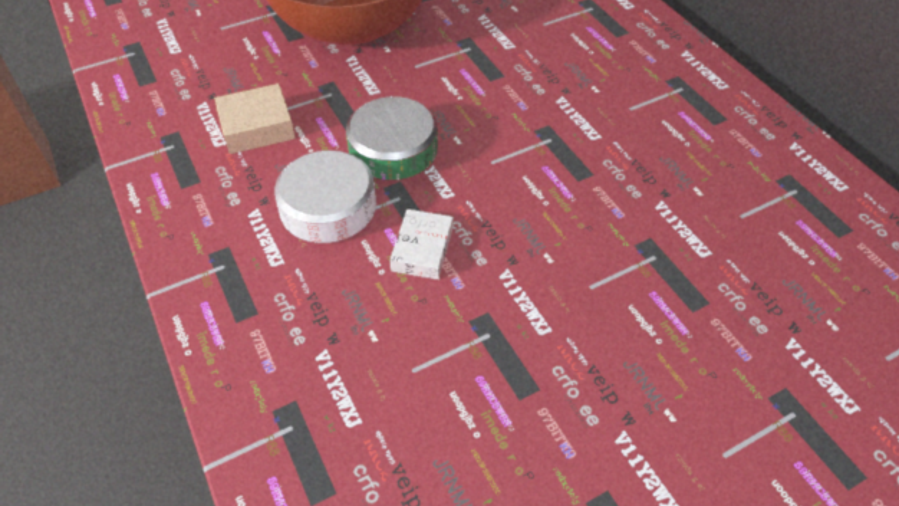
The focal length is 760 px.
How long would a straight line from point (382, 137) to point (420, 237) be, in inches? 4.4 inches
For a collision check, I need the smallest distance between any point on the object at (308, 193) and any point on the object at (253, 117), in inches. 2.2 inches
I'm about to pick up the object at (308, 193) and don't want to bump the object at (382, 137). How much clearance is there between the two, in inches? 0.3 inches
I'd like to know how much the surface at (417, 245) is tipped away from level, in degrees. 0°
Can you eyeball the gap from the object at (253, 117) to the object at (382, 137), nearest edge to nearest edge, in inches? 2.2 inches
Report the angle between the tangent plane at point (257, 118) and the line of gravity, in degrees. 89°
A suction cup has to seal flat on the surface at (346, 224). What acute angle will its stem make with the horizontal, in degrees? 1°
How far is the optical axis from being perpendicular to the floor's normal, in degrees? 52°
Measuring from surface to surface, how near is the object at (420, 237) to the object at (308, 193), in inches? 1.2 inches
